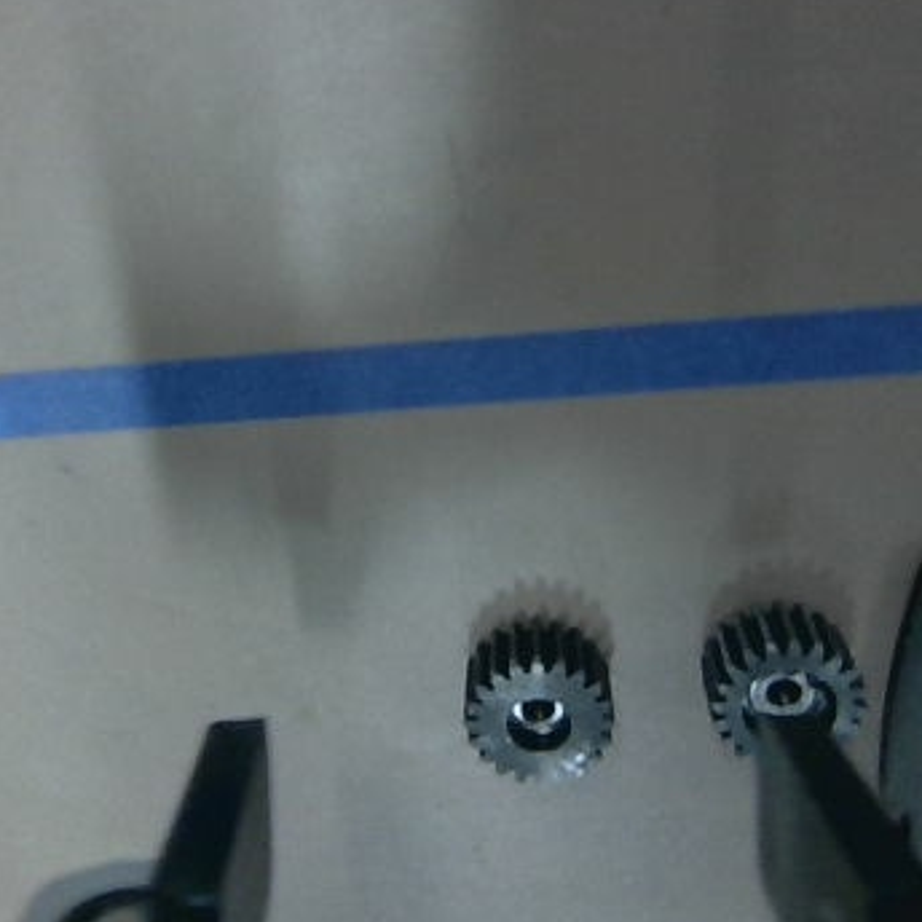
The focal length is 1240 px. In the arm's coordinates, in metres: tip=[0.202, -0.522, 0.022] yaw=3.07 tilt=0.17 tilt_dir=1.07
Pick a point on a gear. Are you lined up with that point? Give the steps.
Gear: pixel (542, 708)
Spot straight below the gripper: (511, 693)
Gap right in the image ~ 0.004 m
Gap up in the image ~ -0.006 m
Image right, in the arm's axes = (cos(yaw), sin(yaw)) = (cos(3.07), sin(3.07)) = (-0.997, 0.072)
Image up, in the arm's axes = (-sin(yaw), cos(yaw)) = (-0.072, -0.997)
Move = gap right * image right + gap up * image up = 0.004 * (-0.997, 0.072) + (-0.006) * (-0.072, -0.997) = (-0.004, 0.006) m
Target = tip + move = (0.202, -0.522) + (-0.004, 0.006) = (0.198, -0.516) m
Distance to move = sqrt((-0.004)**2 + 0.006**2) = 0.007 m
Lined up (within 0.02 m)? 0.007 < 0.02, so yes
